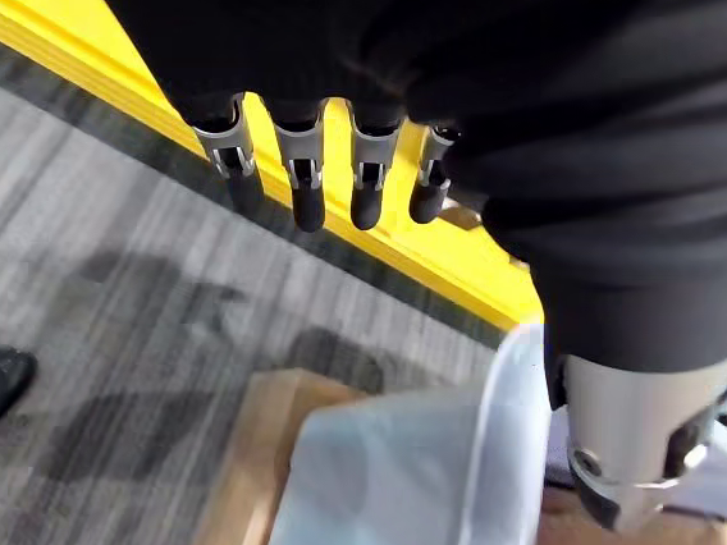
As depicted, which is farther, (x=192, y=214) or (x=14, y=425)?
(x=192, y=214)

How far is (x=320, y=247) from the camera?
0.675 metres

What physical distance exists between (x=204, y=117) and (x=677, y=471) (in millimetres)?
162

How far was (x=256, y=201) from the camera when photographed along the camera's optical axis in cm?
16.1

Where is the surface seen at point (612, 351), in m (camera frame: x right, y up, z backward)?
(0.052, -0.016, -0.078)

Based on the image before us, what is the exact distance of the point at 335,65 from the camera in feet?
0.239

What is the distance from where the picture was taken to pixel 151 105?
478mm

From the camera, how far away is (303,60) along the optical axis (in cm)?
7.3

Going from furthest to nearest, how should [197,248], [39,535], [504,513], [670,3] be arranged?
1. [197,248]
2. [39,535]
3. [504,513]
4. [670,3]

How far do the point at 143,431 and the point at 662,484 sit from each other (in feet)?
1.790

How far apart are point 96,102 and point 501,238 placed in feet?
2.153

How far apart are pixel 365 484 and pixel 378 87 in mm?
262

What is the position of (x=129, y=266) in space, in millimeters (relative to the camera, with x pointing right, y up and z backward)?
(-306, 7, -530)

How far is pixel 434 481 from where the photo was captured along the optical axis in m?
0.196

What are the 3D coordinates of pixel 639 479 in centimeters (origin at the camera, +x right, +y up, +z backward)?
(8.0, -6.0, -10.7)

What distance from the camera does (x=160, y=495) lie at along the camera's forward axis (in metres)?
0.490

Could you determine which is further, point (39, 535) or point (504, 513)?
point (39, 535)

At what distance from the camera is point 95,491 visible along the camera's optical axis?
46.2cm

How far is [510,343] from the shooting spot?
18.6 cm

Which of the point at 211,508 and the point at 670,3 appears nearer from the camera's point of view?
the point at 670,3

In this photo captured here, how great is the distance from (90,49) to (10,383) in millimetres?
369

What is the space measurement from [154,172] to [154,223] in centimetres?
7.6

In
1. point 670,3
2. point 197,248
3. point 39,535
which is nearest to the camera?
point 670,3
